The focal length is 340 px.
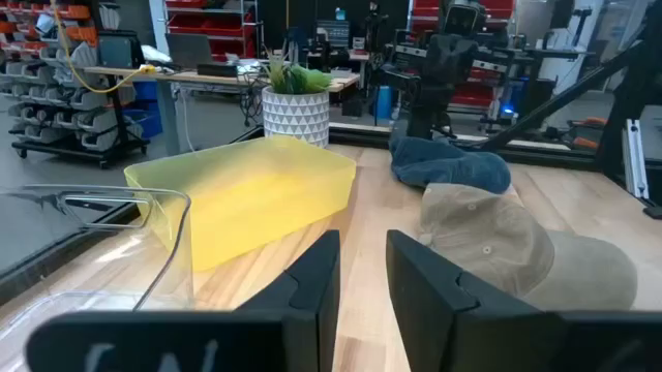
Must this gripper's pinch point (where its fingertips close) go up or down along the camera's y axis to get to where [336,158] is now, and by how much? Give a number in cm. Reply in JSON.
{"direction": "up", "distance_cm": 6.5}

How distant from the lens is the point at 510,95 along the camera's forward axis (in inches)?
157.87

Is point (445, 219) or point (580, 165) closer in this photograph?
point (445, 219)

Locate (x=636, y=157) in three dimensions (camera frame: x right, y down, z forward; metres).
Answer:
(0.543, -0.057, 0.594)

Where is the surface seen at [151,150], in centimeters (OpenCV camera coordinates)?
(-191.9, -41.3, 350.4)

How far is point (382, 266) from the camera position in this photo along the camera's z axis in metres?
0.373

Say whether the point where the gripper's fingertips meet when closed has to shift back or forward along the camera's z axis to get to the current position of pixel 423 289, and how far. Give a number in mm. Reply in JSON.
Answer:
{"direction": "back", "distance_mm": 38}

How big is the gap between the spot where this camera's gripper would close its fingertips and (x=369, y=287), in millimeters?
246

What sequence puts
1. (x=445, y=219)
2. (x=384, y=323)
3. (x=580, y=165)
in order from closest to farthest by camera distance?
1. (x=384, y=323)
2. (x=445, y=219)
3. (x=580, y=165)

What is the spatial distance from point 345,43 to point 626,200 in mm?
4290

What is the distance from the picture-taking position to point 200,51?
2.597m

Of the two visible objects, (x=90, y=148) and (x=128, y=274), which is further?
(x=90, y=148)

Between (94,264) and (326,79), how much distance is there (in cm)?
49.3

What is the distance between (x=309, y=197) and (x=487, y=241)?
21.1 centimetres

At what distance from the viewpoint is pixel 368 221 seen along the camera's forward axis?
1.505 ft

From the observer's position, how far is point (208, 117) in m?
4.230

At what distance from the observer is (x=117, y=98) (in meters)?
3.138

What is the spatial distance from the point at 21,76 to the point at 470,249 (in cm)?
391.2

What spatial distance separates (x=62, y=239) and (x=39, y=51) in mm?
3399

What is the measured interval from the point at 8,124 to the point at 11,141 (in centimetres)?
34.1

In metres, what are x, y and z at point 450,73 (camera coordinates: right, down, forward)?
(0.177, -0.176, 0.506)

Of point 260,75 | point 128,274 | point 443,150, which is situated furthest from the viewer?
point 260,75

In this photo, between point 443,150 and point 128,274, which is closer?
point 128,274

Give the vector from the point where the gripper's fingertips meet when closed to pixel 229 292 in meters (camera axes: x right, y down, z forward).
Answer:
(-0.112, 0.081, 0.214)

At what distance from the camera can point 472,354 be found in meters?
0.053

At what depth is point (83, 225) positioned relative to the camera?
392 millimetres

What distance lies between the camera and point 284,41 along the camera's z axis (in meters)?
4.167
